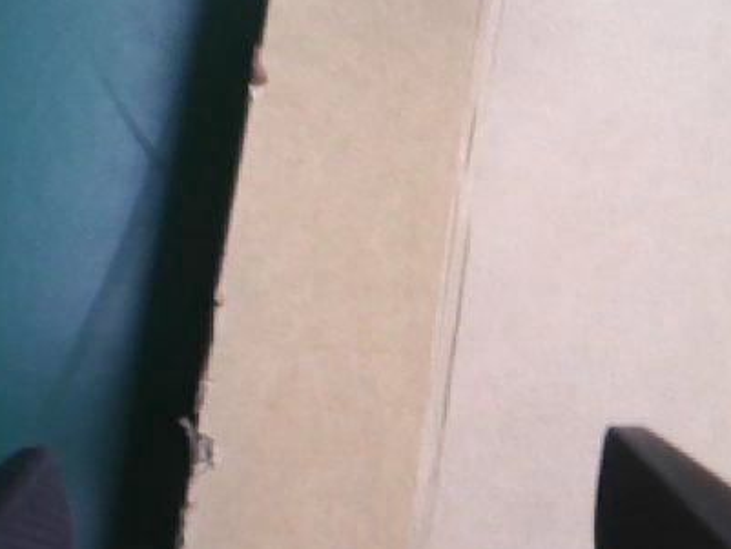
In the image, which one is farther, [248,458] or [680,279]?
[680,279]

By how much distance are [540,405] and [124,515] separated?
132 mm

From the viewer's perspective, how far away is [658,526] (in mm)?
101

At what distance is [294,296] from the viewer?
0.701 ft

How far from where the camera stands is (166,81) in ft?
0.797

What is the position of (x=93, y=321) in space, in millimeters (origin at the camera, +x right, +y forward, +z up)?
(-71, 235, -13)

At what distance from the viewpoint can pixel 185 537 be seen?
0.186 meters

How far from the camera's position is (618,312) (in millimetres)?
304

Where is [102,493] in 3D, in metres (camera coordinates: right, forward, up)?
(-0.069, 0.235, -0.058)

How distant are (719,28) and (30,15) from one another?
23.0 cm

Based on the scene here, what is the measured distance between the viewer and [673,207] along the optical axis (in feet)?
1.031

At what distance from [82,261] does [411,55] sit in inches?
4.17

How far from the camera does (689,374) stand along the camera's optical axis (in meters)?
0.316

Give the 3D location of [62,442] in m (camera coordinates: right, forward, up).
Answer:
(-0.078, 0.231, -0.043)

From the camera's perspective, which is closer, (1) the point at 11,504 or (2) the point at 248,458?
(1) the point at 11,504

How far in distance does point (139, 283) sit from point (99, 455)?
46 mm

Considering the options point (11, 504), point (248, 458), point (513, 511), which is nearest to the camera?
point (11, 504)

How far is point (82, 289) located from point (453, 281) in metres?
0.110

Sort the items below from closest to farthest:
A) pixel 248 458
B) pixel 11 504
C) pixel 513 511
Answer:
1. pixel 11 504
2. pixel 248 458
3. pixel 513 511

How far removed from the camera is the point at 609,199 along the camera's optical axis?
11.96 inches

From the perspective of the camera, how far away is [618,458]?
0.112 metres

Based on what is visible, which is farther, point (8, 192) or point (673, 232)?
point (673, 232)
